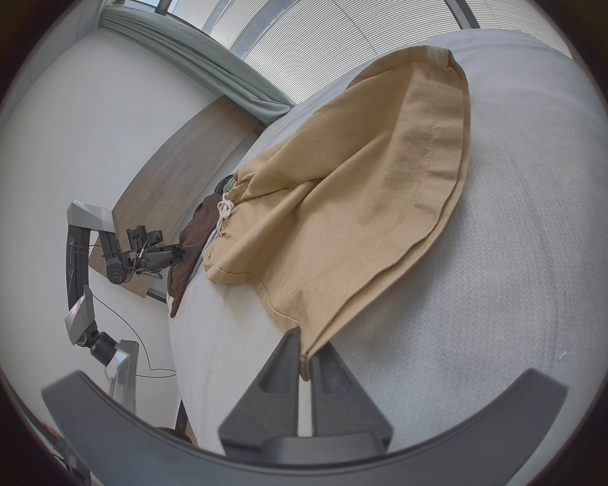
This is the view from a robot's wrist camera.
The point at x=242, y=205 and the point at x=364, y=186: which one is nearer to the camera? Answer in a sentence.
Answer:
It's the point at x=364, y=186.
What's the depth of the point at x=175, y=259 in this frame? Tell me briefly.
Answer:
Roughly 33.3 centimeters.
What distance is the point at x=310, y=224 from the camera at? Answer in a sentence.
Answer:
Its depth is about 14.0 centimeters.
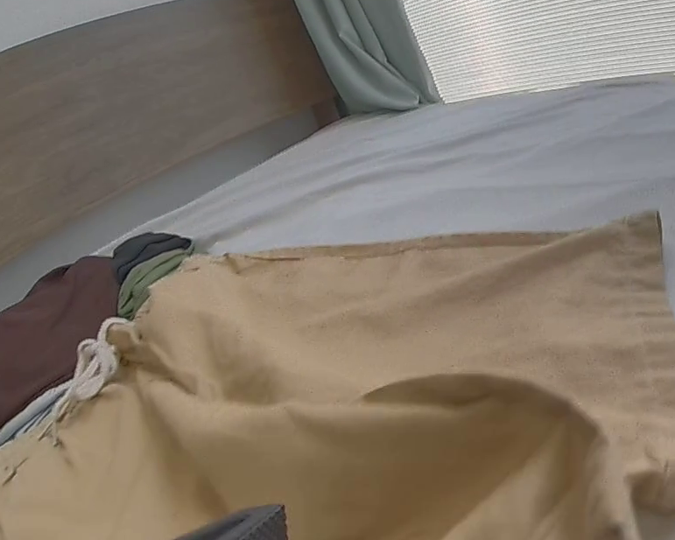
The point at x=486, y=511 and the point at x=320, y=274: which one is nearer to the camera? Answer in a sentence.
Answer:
It's the point at x=486, y=511.
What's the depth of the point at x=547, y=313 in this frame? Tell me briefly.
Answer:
Roughly 23.0 centimeters.
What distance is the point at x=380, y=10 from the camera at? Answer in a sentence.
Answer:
Its depth is about 117.9 centimeters.
